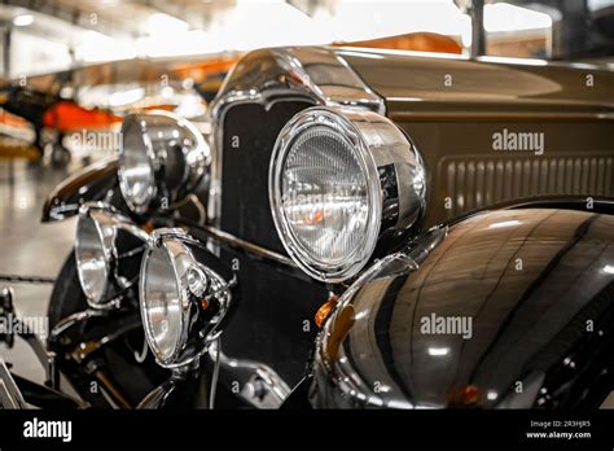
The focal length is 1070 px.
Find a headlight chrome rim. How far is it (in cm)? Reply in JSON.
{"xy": [372, 195], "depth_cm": 166.0}
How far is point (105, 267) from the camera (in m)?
2.24
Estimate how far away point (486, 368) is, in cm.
147.1
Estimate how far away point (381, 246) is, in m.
1.70
